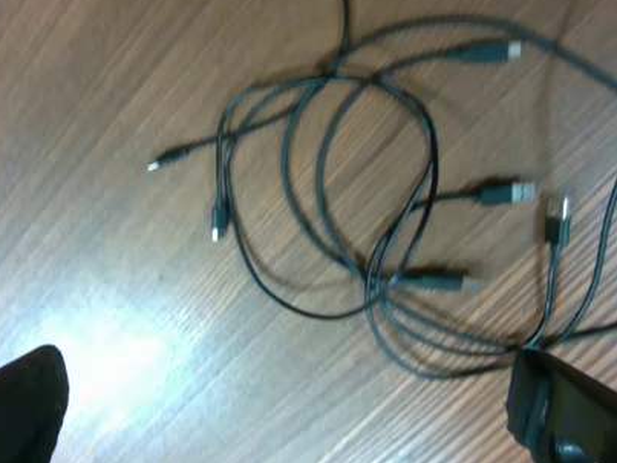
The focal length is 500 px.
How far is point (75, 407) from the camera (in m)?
0.373
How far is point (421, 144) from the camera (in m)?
0.304
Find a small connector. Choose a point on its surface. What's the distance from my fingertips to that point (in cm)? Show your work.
Where the fingertips would meet: pixel (294, 373), depth ≈ 9.5 cm
Small connector: pixel (561, 206), depth ≈ 29.5 cm
Forward = object depth − fingertip depth = 29.5 − 9.5 = 20.0 cm
Right of the fingertips ≈ 15.9 cm
Down from the fingertips ≈ -2.5 cm
Total distance = √(forward² + right² + down²) = √(20.0² + 15.9² + (-2.5)²) = 25.7 cm
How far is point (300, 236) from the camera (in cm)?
32.5
